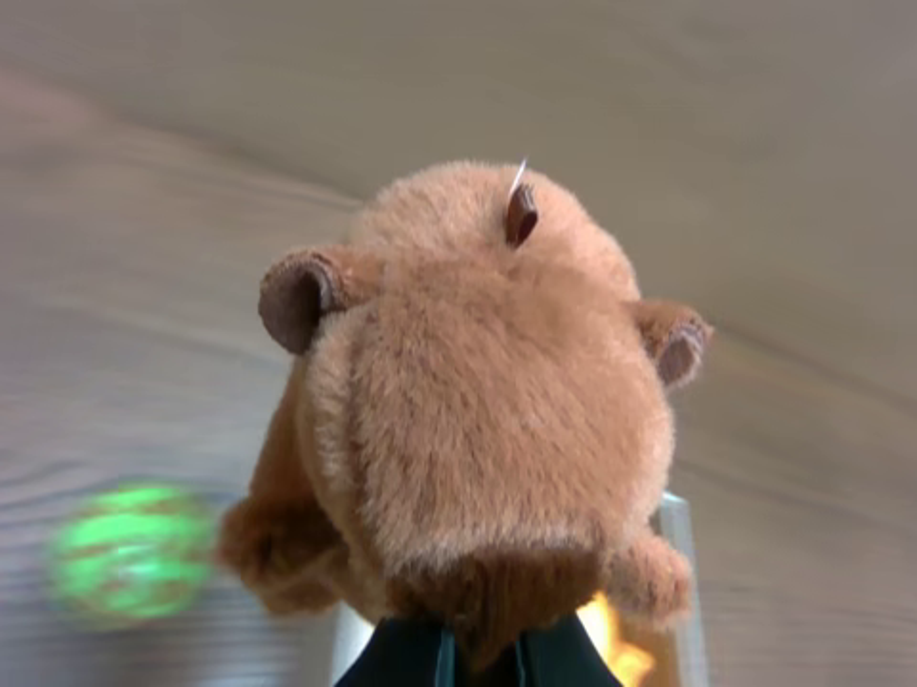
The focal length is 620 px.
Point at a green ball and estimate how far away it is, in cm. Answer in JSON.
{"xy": [130, 556], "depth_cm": 26.6}
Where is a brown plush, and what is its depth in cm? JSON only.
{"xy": [449, 504], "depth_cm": 6.8}
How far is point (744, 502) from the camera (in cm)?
54.6
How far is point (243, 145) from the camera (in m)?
0.46
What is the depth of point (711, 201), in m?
0.49
